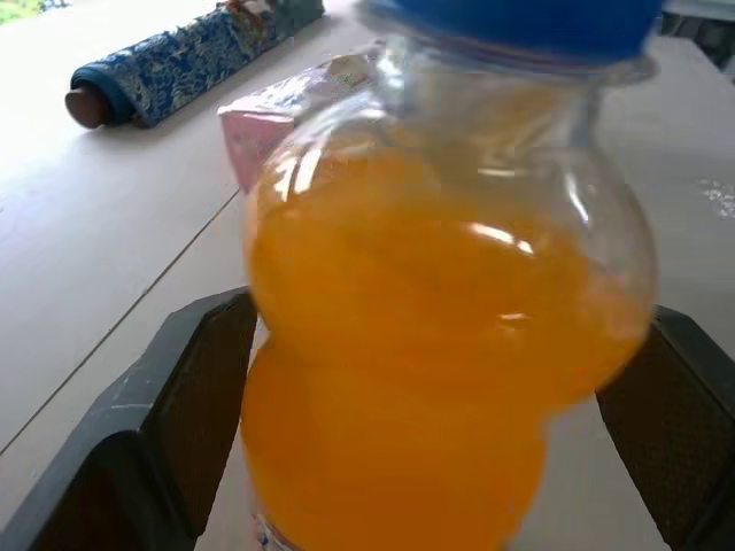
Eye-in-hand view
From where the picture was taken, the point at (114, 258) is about 22.2 centimeters away.
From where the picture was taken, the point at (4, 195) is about 26.0 centimeters away.
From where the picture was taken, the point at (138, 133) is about 31.8 centimeters away.
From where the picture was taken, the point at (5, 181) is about 27.0 centimeters away.
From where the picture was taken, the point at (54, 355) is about 17.9 centimeters away.
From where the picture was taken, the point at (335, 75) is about 25.8 centimeters away.
